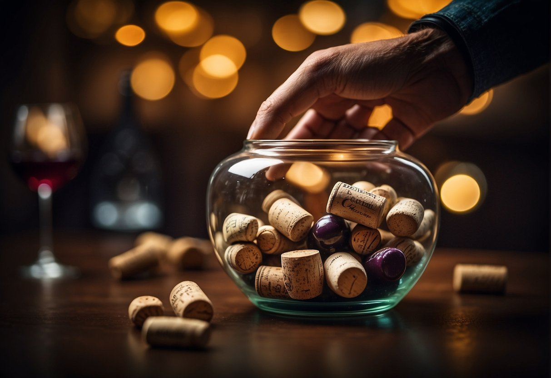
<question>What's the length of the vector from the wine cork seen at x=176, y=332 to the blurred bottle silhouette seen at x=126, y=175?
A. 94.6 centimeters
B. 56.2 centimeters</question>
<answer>A</answer>
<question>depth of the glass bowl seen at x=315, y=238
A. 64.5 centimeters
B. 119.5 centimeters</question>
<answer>A</answer>
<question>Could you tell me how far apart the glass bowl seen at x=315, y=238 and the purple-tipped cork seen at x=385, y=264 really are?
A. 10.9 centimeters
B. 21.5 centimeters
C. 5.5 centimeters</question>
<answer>C</answer>
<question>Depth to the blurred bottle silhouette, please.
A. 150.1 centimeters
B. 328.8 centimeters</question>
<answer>A</answer>
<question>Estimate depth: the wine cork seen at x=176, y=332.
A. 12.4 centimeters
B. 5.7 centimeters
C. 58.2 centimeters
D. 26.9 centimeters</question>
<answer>C</answer>
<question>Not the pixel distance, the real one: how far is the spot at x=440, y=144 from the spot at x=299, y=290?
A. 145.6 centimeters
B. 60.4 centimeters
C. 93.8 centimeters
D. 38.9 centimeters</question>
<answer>C</answer>
